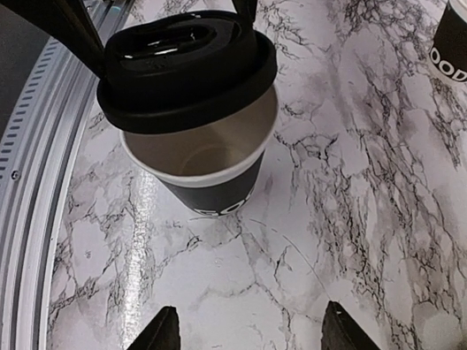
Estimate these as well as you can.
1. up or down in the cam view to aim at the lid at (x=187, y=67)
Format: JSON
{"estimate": "up"}
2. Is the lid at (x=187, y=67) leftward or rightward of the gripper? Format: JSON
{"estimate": "left"}
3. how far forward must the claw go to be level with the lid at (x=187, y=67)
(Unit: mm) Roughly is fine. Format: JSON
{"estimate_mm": 49}
